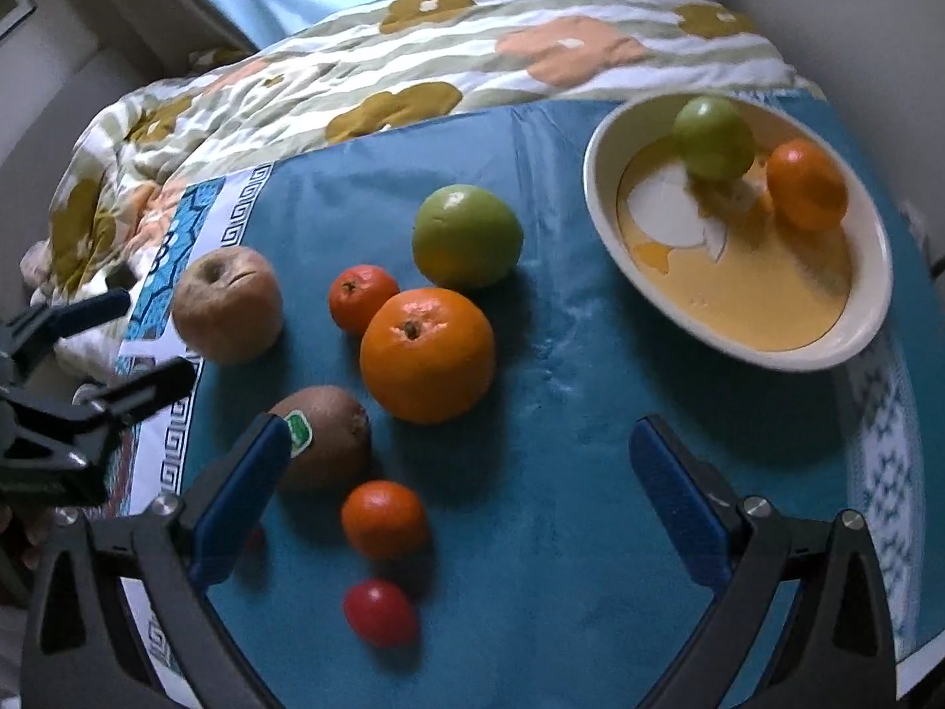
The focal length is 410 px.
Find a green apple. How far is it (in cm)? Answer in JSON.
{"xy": [468, 236], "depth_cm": 18.4}
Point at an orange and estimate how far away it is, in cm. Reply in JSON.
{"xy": [428, 349], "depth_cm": 15.7}
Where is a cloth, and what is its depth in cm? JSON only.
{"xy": [556, 597], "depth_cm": 13.5}
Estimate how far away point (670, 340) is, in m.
0.177
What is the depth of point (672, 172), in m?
0.220
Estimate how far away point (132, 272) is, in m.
0.653
